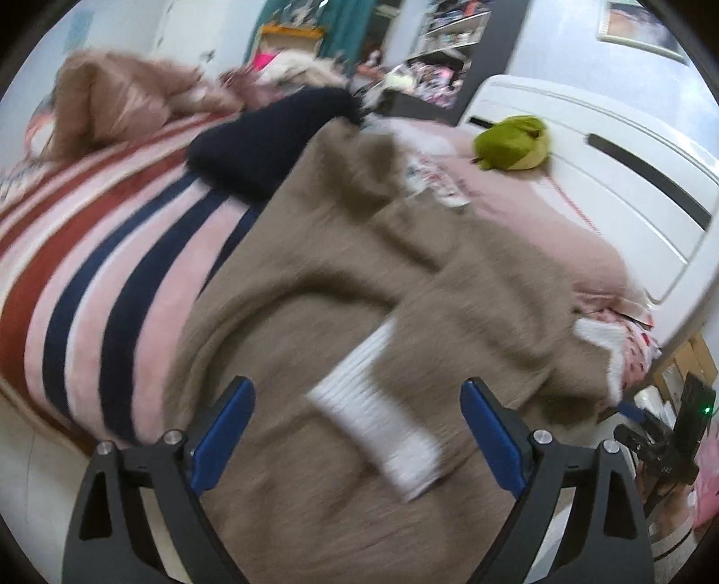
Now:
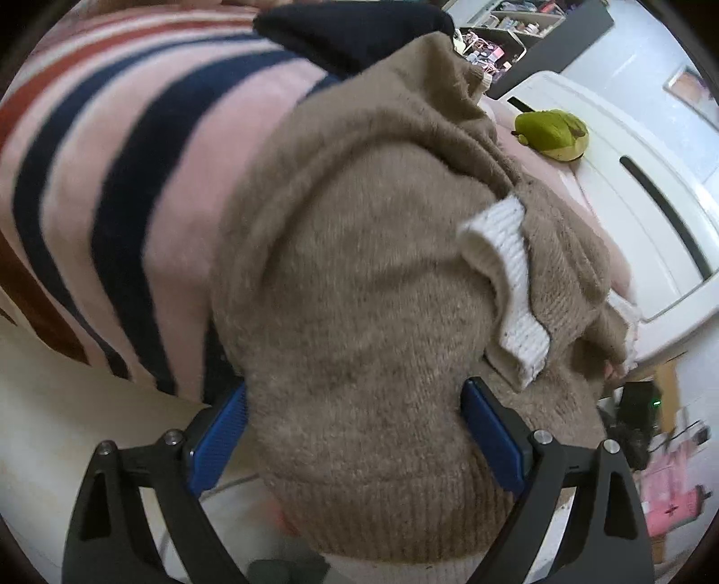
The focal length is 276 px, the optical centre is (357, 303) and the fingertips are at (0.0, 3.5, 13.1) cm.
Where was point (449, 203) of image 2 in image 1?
[325, 350]
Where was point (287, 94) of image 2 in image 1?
[188, 293]
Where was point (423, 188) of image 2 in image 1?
[293, 352]
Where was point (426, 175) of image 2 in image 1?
[297, 335]
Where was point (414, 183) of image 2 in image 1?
[282, 352]
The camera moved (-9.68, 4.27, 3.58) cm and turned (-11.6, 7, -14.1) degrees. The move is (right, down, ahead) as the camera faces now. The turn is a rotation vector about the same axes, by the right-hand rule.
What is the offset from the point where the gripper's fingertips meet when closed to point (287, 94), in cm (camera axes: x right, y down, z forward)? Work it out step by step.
Match in image 1: (188, 293)
Lens distortion: too large to triangulate
Estimated depth: about 11.7 cm
Right of the camera: about -3.9 cm
Down from the camera: about -11.6 cm
Offset = (right, down, depth) - fingertips = (-3.9, -11.6, 11.7) - (0.0, 3.5, 13.1) = (-3.9, -15.1, -1.4) cm
Between the fingers? no
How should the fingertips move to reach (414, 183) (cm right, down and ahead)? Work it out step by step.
Match in image 1: (282, 352)
Lens distortion: small
With the camera's turn undone = (282, 352) rotated by (11.6, -7, 14.1) degrees = (242, 272)
Disparity in x = 242 - 414 = -172 px
Pixels from centre = 242 - 357 = -115 px
Depth = (focal length * move right - pixels from centre * move ahead) / disparity = (276 * (-9.68) - (-115) * 3.58) / (-172) = (-2671.68 - (-411.7)) / (-172) = -2259.98 / (-172) = 13.1 cm
Right of the camera: about 3.0 cm
Down from the camera: about -6.2 cm
Offset = (right, down, depth) - fingertips = (3.0, -6.2, 13.1) - (0.0, 3.5, 13.1) = (3.0, -9.7, 0.0) cm
Between the fingers? no
